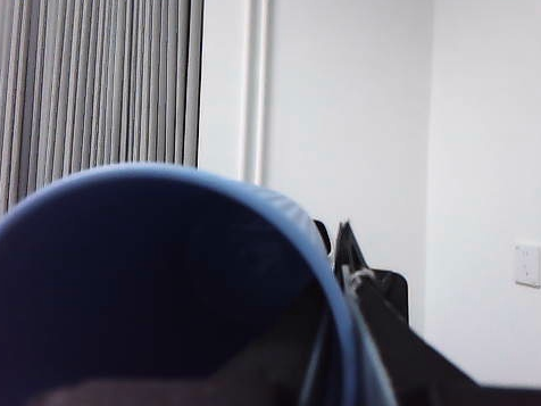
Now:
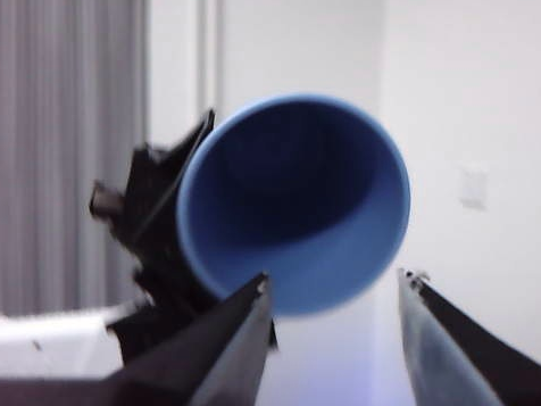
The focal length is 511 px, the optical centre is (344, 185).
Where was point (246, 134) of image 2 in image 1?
moved
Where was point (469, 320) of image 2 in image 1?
on the gripper
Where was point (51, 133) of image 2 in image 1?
hidden
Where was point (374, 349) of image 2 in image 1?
out of view
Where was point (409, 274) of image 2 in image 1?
on the gripper
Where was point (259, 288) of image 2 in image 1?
on the gripper
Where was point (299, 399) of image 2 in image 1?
out of view
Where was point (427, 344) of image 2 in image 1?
on the gripper
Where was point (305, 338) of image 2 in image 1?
out of view
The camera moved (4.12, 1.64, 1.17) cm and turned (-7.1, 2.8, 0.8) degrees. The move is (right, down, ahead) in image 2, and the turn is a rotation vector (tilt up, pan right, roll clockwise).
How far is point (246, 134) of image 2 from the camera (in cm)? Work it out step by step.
Same point in image 1: it moved, so can't triangulate
Depth by eye ~ 23.4 cm
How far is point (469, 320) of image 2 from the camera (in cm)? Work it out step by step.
Same point in image 1: it moves with the camera, so can't triangulate
Depth by eye ~ 10.5 cm
